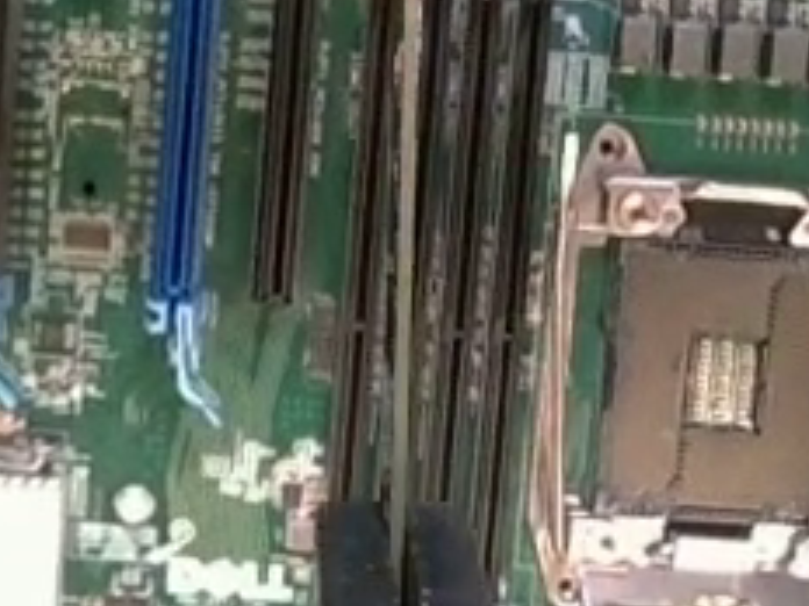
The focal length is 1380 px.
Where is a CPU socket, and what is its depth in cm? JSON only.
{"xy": [723, 353], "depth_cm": 28.6}
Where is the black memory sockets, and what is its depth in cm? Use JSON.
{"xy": [469, 210], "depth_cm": 28.2}
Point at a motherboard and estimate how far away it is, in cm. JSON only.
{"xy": [74, 172], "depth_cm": 28.3}
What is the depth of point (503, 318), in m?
0.283
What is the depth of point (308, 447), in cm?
28.6
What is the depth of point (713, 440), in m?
0.286
